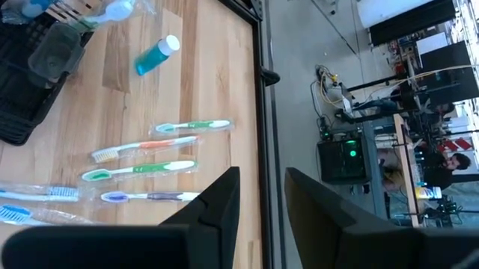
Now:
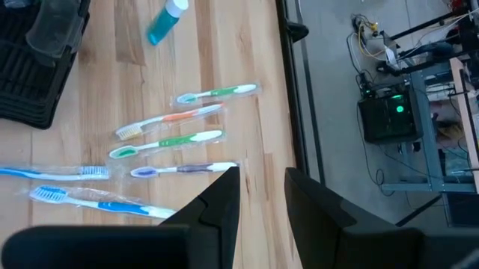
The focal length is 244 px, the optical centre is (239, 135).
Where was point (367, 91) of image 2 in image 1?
[326, 134]
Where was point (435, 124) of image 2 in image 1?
[382, 169]
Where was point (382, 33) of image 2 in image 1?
[340, 84]
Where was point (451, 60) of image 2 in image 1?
[395, 115]
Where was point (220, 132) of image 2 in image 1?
[193, 163]
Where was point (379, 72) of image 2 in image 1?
[337, 118]
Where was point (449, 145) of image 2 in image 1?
[392, 188]
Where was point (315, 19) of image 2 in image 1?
[284, 64]
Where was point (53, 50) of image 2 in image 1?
[51, 74]
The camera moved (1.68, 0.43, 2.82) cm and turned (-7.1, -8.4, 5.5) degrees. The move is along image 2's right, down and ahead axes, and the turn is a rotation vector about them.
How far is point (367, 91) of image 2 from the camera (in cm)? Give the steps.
In image 1: (326, 134)
Lens distortion: small
With the camera's turn undone = (326, 134) rotated by (7.1, 8.4, -5.5) degrees = (368, 92)
Disparity in x = 368 - 367 = 1 px, too small to triangulate
Estimated depth ≈ 289.7 cm
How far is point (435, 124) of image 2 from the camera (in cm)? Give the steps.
In image 1: (382, 169)
Lens distortion: small
With the camera's turn undone = (382, 169) rotated by (7.1, 8.4, -5.5) degrees = (435, 123)
Disparity in y = 123 - 124 = -1 px, too small to triangulate
Estimated depth ≈ 263.0 cm
